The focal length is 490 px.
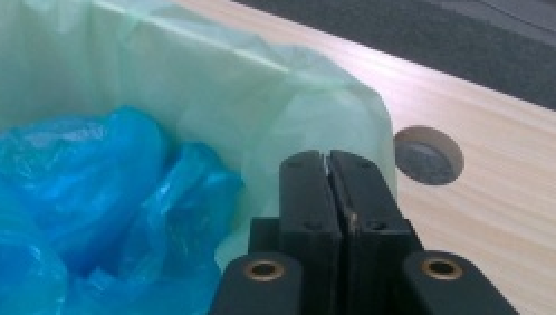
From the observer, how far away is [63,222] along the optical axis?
15.5cm

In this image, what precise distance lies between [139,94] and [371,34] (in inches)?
50.50

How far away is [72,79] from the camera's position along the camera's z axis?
6.88 inches

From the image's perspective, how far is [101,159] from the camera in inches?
6.52

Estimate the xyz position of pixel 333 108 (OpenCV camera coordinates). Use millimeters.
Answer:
(15, -13, 132)

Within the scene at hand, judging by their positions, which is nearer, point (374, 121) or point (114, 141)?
point (374, 121)

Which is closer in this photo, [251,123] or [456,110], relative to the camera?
[251,123]

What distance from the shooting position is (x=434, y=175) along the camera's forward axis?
0.319 metres

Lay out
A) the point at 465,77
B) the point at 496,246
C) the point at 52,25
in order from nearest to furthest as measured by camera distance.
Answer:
the point at 52,25
the point at 496,246
the point at 465,77

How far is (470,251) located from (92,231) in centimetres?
21.5

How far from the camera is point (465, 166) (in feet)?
1.051

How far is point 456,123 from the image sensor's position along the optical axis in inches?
13.46

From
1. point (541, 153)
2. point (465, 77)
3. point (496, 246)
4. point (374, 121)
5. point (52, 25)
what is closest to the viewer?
point (374, 121)

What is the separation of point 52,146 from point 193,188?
0.049 meters

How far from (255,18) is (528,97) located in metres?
1.129

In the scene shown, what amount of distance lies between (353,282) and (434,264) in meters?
0.013

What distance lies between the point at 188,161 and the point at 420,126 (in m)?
0.210

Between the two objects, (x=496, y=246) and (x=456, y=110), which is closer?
(x=496, y=246)

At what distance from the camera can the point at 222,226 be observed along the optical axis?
0.185m

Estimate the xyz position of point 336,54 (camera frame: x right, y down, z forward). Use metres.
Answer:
(0.045, -0.079, 0.374)

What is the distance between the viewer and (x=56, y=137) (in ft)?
0.540

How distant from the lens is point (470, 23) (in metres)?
1.451

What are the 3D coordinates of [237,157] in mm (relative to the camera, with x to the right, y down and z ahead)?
(-15, 0, 180)
